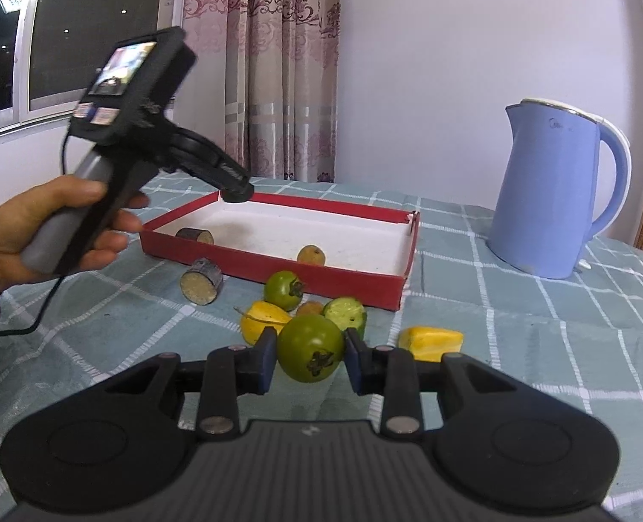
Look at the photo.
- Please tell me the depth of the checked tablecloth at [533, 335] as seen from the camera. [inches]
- 9.8 inches
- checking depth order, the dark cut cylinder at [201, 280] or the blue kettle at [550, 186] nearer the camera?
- The dark cut cylinder
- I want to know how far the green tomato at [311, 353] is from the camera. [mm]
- 129 millimetres
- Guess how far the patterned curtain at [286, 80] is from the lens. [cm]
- 97.9 centimetres
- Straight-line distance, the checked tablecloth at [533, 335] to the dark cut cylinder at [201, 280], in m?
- 0.314 metres
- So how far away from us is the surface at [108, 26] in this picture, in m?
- 0.659 metres
